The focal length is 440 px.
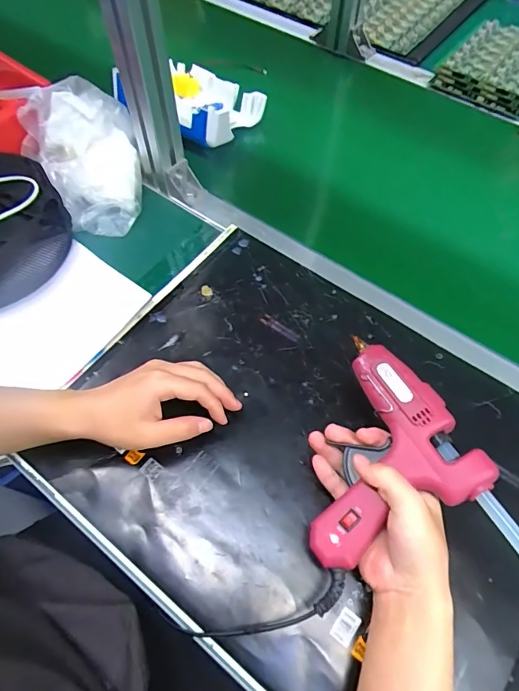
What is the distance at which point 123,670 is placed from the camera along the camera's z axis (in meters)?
0.432

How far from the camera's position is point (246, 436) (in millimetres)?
433

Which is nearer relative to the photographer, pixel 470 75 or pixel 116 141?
pixel 116 141

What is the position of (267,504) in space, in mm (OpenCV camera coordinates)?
(7, 145, 402)

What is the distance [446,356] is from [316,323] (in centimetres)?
14.3

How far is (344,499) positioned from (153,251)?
373 mm

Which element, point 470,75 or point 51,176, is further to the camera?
point 470,75

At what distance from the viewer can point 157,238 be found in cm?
56.5

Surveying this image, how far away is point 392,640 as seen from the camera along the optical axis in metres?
0.313

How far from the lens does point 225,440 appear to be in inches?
17.02

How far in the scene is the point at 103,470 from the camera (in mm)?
420

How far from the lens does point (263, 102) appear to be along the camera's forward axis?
2.219 ft

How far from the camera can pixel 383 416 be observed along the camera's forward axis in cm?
37.1

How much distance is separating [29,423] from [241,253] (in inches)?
11.88

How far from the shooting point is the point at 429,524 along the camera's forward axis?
31.3cm

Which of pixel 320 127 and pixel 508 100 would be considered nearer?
pixel 508 100

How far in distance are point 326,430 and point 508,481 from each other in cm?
18.4

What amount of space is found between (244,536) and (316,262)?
0.317 m

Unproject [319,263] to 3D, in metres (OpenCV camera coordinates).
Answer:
(0.073, -0.100, 0.535)

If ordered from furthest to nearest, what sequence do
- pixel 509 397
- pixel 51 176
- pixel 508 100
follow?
pixel 508 100, pixel 51 176, pixel 509 397

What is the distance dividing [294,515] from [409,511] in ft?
0.386

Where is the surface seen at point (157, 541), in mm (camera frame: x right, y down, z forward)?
(-90, 173, 387)

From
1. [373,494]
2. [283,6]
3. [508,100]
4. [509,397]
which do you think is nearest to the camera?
[373,494]
